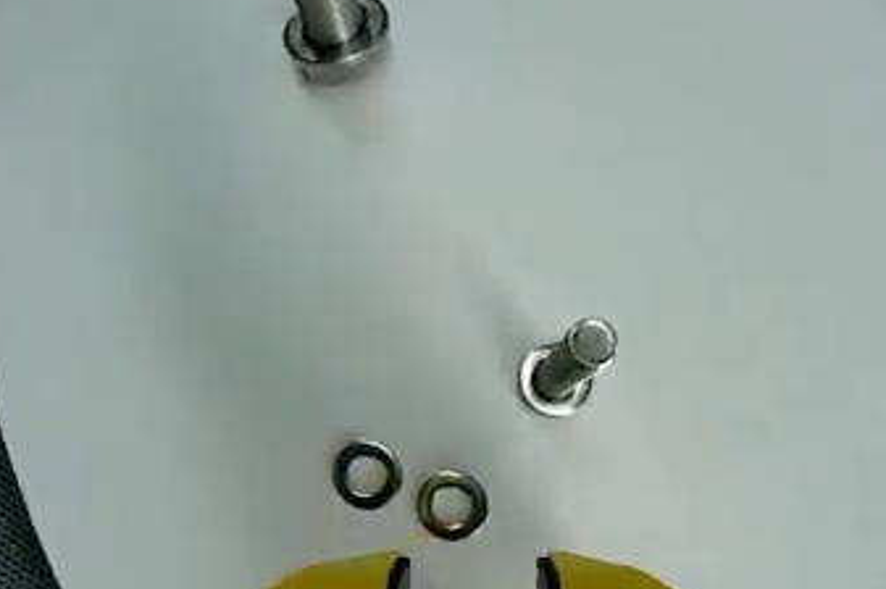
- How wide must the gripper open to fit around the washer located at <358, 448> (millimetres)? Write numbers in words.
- Nineteen millimetres.
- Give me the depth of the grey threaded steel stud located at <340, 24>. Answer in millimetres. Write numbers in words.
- One hundred sixty-one millimetres.
